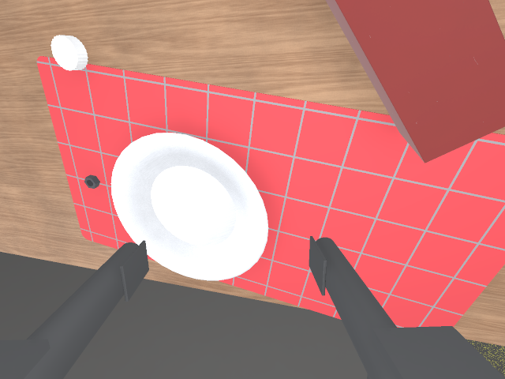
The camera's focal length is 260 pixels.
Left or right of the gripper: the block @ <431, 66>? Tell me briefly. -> Right.
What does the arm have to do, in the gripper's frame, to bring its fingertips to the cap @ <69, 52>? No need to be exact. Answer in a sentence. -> It's 17 cm left, 13 cm up and 19 cm forward.
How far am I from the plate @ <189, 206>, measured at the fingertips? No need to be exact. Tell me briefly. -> Around 22 cm to the plate @ <189, 206>.
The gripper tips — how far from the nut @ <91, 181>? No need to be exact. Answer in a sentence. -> It measures 32 cm.
